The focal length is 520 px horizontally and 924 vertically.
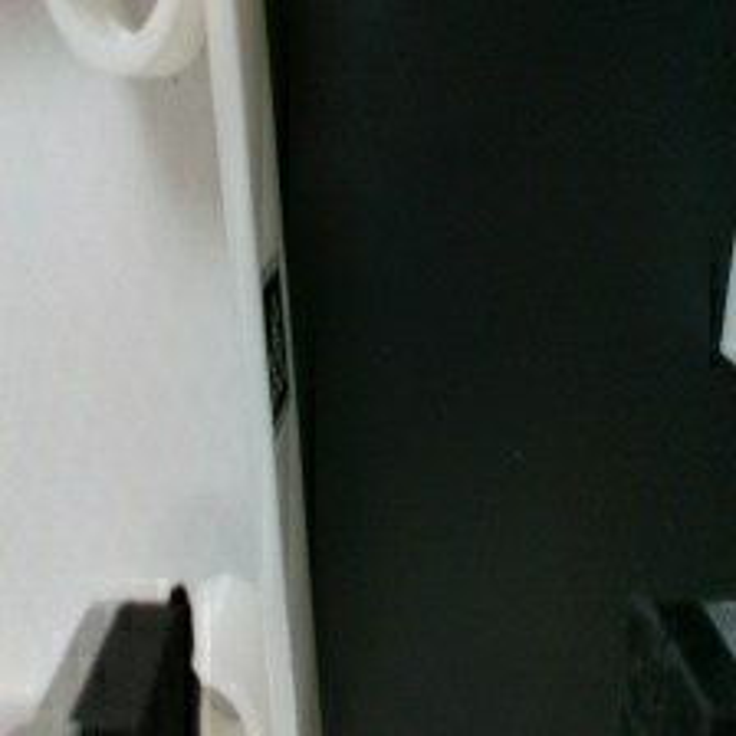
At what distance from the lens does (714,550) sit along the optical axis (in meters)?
0.159

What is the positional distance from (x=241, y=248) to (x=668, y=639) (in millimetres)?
90

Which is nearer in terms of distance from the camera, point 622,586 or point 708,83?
point 708,83

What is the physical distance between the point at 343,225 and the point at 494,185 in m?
0.042

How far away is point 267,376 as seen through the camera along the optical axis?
12.3cm

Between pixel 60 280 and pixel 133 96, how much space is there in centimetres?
3.8

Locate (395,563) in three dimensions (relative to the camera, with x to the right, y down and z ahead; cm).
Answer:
(0.7, 3.5, 16.2)

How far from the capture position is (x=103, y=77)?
5.56 inches

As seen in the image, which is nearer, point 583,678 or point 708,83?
point 708,83

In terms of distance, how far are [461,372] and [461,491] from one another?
0.021 meters

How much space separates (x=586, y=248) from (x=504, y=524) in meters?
0.052

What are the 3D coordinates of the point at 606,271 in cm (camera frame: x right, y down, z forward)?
(6.6, -1.4, 14.7)

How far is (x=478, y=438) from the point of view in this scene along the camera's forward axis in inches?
6.10

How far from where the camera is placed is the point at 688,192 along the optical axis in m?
0.143

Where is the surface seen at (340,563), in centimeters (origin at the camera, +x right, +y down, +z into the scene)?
(-1.0, 3.5, 16.2)

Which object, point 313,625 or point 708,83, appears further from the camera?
point 313,625

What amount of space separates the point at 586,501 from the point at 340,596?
77 millimetres

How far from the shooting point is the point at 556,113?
14.1 centimetres

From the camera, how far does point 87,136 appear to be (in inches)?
5.65

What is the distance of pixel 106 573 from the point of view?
16.3 cm

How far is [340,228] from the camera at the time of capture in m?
0.146
